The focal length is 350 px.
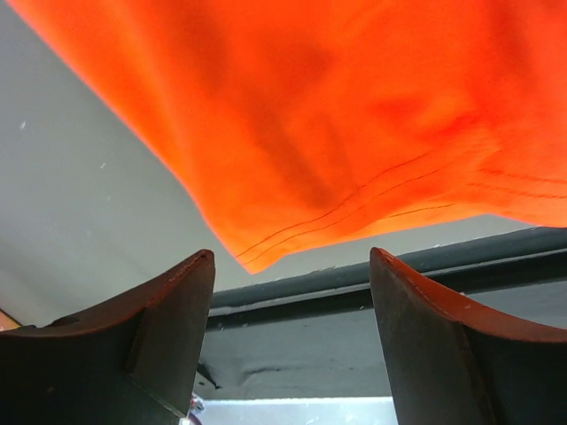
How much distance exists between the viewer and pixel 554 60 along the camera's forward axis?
0.324 feet

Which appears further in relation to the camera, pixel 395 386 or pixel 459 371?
pixel 395 386

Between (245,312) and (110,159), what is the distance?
0.459 feet

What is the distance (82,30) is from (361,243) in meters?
0.151

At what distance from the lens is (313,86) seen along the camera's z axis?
0.404 ft

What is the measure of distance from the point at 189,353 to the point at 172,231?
0.102 metres

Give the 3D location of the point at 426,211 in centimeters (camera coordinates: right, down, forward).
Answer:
(5.9, -0.1, 14.8)

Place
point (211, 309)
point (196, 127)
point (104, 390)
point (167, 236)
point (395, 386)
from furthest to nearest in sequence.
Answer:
1. point (211, 309)
2. point (167, 236)
3. point (196, 127)
4. point (395, 386)
5. point (104, 390)

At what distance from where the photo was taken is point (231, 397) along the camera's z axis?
0.347m

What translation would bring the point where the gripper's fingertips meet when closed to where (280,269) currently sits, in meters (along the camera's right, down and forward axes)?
(-0.006, 0.015, 0.060)

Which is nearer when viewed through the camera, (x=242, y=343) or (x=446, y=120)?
(x=446, y=120)

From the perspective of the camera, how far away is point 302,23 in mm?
109

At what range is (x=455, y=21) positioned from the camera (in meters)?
0.101

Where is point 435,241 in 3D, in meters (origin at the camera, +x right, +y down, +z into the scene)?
(0.074, 0.014, 0.173)

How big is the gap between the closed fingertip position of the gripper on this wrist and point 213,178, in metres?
0.048

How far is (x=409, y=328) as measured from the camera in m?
0.096

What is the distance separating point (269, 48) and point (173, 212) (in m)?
0.110

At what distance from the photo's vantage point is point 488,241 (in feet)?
0.552

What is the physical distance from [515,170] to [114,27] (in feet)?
0.495

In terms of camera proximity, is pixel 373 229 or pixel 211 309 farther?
pixel 211 309

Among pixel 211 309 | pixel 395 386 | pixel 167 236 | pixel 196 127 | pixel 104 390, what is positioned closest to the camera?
pixel 104 390

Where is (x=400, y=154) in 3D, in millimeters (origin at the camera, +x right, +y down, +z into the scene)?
(42, -22, 129)

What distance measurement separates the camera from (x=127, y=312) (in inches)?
3.20

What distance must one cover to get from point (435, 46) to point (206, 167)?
0.318ft

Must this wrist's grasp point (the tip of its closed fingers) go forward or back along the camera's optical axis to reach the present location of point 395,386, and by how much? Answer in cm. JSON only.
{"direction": "back", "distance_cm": 4.0}

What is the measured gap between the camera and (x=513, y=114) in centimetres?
11.1

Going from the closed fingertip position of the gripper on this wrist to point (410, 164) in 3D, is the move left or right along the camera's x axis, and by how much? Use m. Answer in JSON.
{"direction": "right", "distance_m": 0.045}
